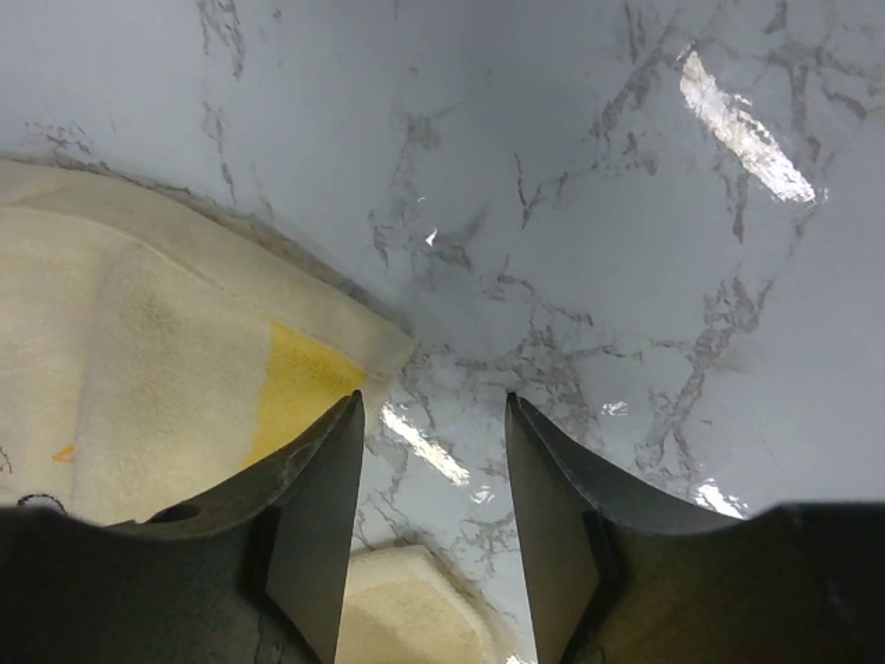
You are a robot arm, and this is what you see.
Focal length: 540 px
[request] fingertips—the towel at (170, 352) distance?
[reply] About 79 mm straight-line.
